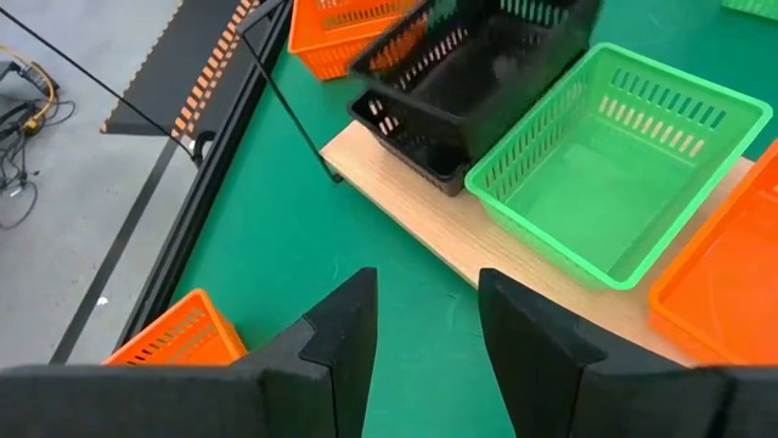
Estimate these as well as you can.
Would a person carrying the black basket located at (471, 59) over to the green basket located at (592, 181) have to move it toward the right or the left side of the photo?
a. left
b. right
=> b
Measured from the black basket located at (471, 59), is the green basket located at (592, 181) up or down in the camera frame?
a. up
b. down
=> b
